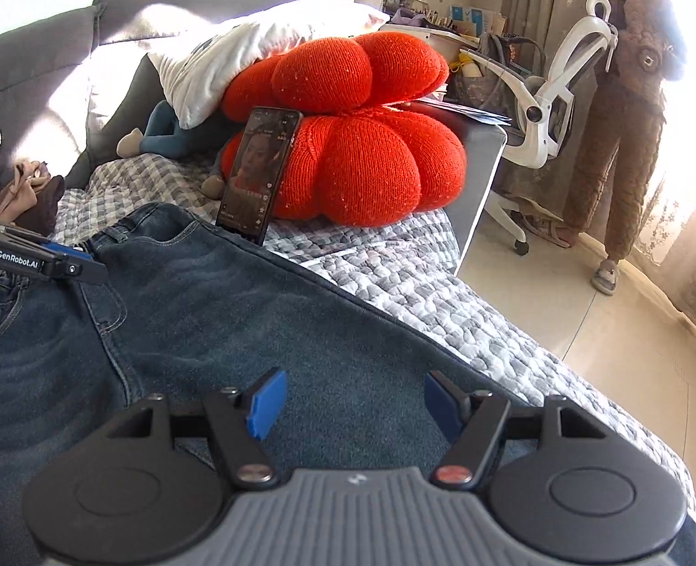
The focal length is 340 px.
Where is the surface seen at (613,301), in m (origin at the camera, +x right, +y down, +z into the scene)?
(1.121, 0.070, 1.115)

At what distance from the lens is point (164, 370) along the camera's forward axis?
0.685 ft

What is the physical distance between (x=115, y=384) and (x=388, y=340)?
20.4 centimetres

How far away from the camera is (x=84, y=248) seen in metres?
0.297

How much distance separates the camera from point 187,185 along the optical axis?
438mm

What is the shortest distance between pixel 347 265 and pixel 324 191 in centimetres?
9.0

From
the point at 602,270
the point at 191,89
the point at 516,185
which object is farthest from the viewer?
the point at 516,185

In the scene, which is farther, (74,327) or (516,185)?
(516,185)

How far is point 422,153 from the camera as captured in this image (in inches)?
15.61

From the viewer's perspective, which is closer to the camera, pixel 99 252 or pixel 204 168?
pixel 99 252

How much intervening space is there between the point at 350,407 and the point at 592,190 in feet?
5.564

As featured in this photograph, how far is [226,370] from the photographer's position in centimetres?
22.6

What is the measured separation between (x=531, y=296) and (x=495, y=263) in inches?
7.52

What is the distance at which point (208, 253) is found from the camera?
0.320m

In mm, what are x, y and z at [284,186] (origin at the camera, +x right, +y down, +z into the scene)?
(-71, -107, 365)

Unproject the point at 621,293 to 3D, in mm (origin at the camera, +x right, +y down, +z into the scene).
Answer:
(1241, 39, 1176)

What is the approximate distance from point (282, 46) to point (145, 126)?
0.346 m

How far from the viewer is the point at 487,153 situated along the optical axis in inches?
23.41

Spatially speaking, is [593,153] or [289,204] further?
[593,153]

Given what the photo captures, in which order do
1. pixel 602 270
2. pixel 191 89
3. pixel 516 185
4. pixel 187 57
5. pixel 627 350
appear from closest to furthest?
pixel 191 89 → pixel 187 57 → pixel 627 350 → pixel 602 270 → pixel 516 185

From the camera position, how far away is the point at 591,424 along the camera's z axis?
0.062 m

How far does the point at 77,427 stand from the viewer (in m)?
0.153

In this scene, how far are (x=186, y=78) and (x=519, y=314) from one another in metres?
1.060
